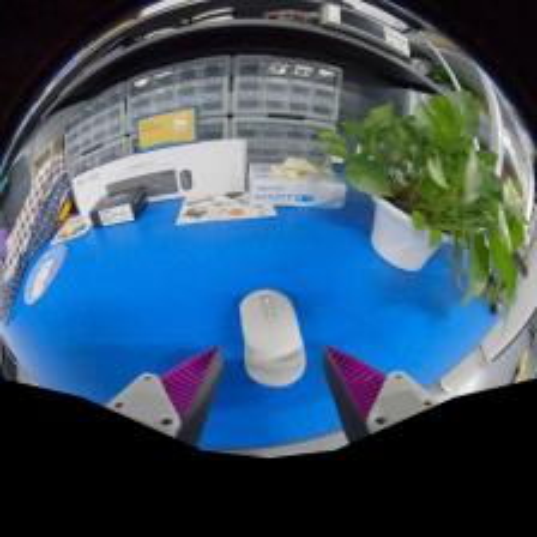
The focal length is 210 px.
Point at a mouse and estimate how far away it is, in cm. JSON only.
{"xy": [274, 356], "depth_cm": 18.2}
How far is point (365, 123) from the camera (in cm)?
26.7
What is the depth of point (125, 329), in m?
0.22
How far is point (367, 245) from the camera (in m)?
0.37
